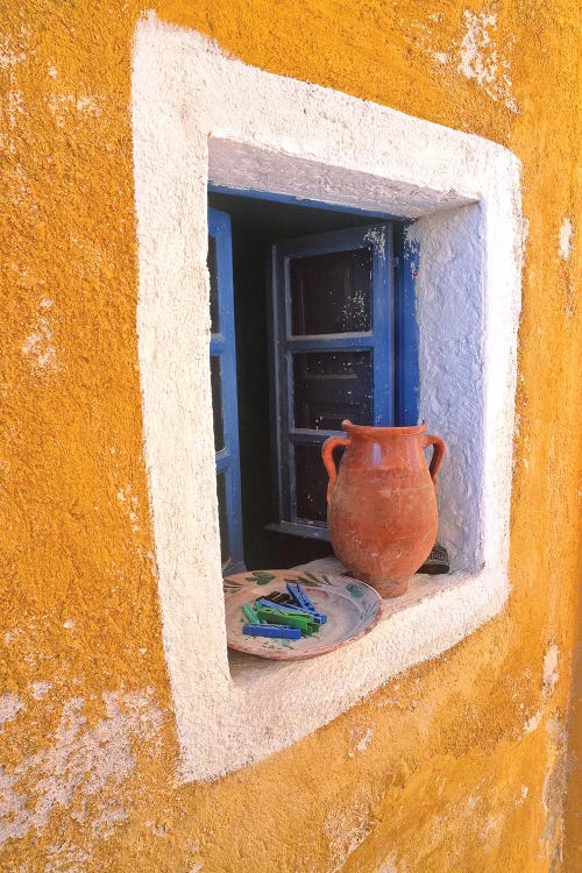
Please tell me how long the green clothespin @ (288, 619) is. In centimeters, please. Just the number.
8.0

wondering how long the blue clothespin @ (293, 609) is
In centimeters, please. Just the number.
9.1

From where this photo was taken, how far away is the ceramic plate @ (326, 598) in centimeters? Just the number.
101.2

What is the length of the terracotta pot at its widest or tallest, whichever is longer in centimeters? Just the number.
22.5

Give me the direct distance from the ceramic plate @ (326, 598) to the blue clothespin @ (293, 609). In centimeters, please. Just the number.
6.5

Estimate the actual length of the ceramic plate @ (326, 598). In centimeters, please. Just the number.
20.4

